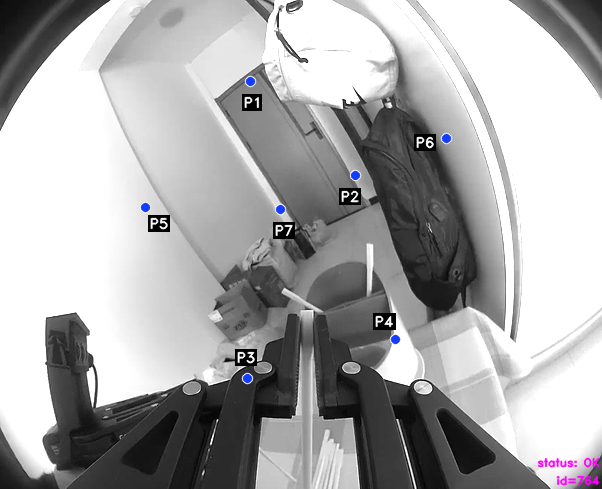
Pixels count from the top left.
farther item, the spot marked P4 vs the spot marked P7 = spot marked P7
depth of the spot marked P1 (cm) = 195
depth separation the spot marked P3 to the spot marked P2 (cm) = 226
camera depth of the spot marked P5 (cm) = 110
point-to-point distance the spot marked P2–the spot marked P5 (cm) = 201
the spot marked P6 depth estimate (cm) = 28
